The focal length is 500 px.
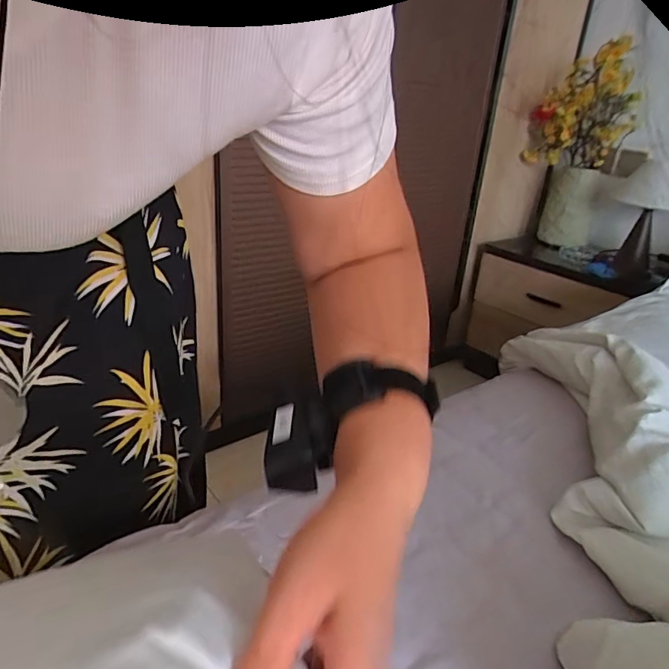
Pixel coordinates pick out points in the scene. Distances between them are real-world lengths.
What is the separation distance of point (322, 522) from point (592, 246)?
1.64m

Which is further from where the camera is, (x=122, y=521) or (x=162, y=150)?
(x=122, y=521)

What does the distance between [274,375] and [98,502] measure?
1.943 feet

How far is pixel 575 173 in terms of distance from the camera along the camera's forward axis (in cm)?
163.2

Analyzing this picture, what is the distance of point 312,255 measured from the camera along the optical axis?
33.3 cm

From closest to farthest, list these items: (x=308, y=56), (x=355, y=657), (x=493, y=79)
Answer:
(x=355, y=657) → (x=308, y=56) → (x=493, y=79)

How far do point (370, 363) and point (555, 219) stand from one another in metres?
1.62

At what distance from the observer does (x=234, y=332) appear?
1124mm

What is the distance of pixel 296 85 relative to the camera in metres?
0.24

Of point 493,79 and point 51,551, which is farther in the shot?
point 493,79

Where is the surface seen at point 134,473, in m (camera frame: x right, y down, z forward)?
(-0.209, 0.146, 0.520)

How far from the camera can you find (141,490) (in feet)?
1.73

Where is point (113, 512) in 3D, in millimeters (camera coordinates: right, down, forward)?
(-227, 183, 511)

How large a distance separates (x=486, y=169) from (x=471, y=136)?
0.14m

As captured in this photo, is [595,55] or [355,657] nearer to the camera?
[355,657]

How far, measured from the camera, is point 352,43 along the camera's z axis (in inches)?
9.63

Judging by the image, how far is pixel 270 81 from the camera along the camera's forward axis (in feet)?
0.78

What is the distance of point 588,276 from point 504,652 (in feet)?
4.46

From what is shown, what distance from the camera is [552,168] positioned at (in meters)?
1.72

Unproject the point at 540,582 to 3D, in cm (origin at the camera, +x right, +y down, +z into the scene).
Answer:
(17.6, 21.3, 42.7)

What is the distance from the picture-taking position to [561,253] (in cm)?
162.5

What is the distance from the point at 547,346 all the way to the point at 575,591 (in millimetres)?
423

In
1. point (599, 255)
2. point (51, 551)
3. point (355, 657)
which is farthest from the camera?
point (599, 255)
